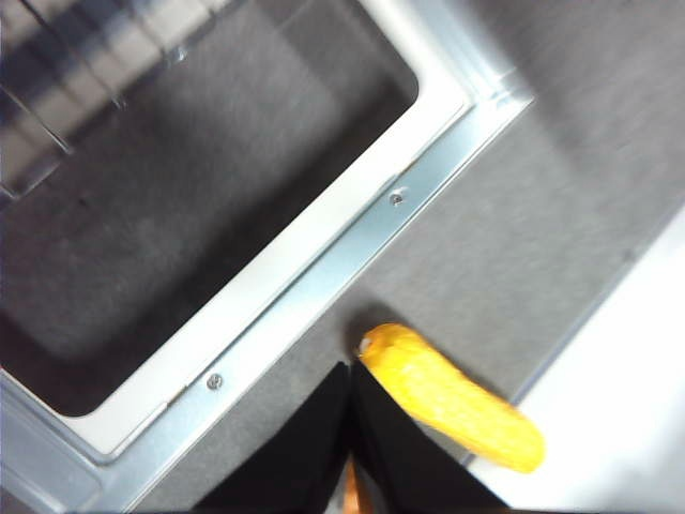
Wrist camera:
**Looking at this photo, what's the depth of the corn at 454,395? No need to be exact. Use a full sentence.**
The corn at 454,395 lies at roughly 26 centimetres from the camera.

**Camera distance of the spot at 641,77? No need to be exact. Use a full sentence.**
The spot at 641,77 sits 32 centimetres from the camera.

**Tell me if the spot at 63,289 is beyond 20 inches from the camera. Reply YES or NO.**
NO

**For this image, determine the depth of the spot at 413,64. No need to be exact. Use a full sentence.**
The distance from the camera to the spot at 413,64 is 28 centimetres.

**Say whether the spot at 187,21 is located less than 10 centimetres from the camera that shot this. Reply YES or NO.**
NO

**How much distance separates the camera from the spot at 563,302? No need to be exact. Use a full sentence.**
Seen from the camera, the spot at 563,302 lies at a depth of 31 centimetres.

